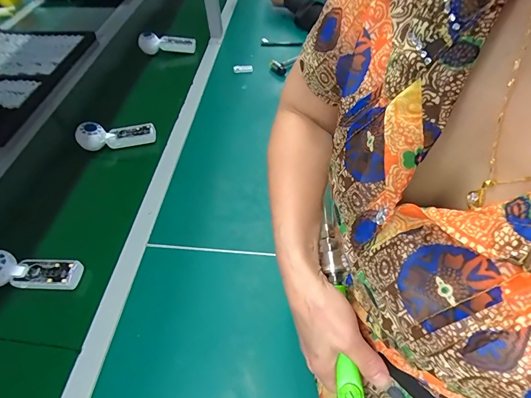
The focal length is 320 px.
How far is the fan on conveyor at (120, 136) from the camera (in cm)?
75.5
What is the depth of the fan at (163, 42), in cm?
101.5
